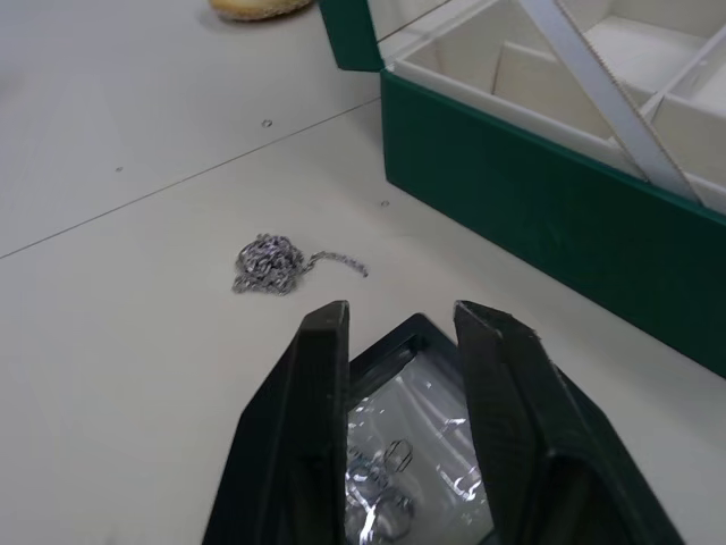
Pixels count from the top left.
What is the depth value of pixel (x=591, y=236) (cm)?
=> Pixel (x=591, y=236) is at a depth of 15.6 centimeters.
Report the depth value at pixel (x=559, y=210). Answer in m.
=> The depth of pixel (x=559, y=210) is 0.161 meters.
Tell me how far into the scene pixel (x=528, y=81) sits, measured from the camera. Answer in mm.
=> From the lens, pixel (x=528, y=81) is about 219 millimeters away.
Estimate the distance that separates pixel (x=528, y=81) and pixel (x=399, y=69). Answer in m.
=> The Euclidean distance from pixel (x=528, y=81) to pixel (x=399, y=69) measures 0.075 meters.
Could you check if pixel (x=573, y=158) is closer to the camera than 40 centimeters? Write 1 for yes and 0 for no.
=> 1
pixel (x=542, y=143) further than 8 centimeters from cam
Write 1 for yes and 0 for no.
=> 1
